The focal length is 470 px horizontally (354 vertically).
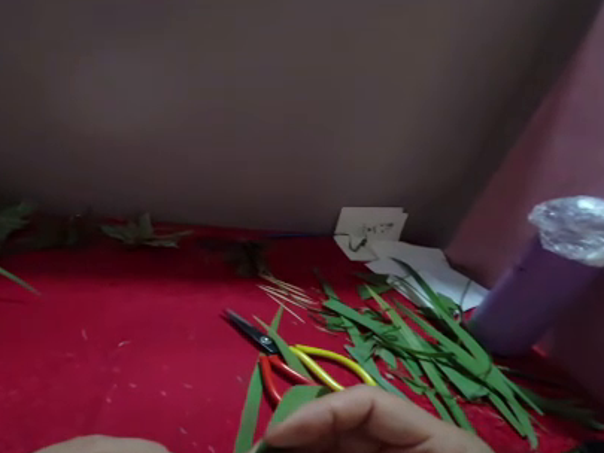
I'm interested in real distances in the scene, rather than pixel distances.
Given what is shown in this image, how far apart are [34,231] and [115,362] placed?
24.5 centimetres

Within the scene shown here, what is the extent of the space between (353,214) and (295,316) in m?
0.271

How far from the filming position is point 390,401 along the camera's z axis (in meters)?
0.192

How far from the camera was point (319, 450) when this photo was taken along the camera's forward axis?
19.3 cm

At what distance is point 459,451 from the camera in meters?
0.183

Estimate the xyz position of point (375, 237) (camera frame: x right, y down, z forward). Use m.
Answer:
(0.105, 0.020, 0.713)

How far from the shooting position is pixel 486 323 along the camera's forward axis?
0.515 meters

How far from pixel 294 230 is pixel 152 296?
268 mm

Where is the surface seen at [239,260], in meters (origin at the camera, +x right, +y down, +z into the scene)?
(-0.078, 0.054, 0.566)

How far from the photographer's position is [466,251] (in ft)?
2.236

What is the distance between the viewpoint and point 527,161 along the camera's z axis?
59.5 cm

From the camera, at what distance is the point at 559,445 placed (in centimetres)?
41.7

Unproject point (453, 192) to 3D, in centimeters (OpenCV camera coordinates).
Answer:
(20.6, -6.4, 67.3)

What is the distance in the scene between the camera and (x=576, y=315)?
52.6cm

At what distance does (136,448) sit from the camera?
17.3cm

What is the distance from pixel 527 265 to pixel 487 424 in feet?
0.619
